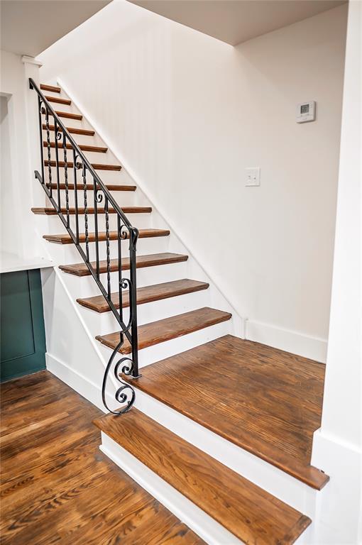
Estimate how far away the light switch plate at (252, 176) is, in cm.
256.2
